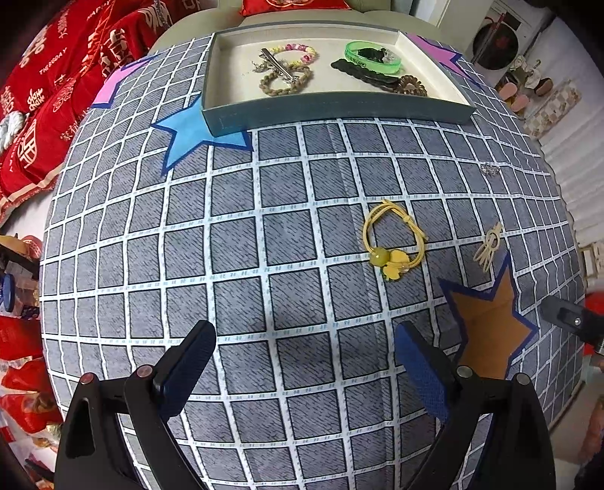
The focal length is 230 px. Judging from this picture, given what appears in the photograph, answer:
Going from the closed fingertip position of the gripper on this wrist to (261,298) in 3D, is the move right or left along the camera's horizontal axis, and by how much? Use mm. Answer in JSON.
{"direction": "left", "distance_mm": 28}

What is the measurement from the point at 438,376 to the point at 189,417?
0.165 meters

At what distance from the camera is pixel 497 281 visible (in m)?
0.160

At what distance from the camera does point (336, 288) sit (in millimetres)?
153

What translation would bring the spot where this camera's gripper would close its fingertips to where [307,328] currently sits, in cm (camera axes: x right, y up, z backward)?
(0.2, -1.1, -1.5)

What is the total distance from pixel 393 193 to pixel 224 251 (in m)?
0.138

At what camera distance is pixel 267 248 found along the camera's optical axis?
0.157 meters

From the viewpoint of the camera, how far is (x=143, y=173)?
6.65 inches

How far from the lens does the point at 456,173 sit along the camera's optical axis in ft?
0.600

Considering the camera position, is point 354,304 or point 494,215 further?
point 494,215

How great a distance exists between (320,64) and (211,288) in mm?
273

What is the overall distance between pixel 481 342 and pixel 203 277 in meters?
0.229

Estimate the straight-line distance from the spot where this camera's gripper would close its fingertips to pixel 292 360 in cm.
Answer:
3.4

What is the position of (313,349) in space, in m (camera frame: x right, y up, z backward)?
(0.006, -0.059, -0.143)

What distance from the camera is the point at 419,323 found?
0.150 m

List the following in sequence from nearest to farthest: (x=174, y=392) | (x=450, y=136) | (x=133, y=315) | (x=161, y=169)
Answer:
(x=174, y=392), (x=133, y=315), (x=161, y=169), (x=450, y=136)

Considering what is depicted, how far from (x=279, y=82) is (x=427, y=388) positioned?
0.910 ft

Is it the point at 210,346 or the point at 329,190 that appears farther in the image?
the point at 329,190

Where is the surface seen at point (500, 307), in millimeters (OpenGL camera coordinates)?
(181, -45, -154)

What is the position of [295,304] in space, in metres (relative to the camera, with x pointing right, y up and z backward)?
(-0.006, -0.031, -0.150)

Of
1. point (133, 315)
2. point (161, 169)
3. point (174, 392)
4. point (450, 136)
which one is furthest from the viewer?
point (450, 136)

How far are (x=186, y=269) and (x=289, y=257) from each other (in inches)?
2.96

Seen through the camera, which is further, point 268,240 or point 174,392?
point 268,240

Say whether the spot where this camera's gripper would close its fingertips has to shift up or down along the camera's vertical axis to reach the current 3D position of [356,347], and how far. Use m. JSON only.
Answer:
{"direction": "down", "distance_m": 0.025}

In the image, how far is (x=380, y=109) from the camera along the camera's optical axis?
181mm

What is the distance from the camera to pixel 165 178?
0.552 feet

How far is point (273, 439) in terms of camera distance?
12.7cm
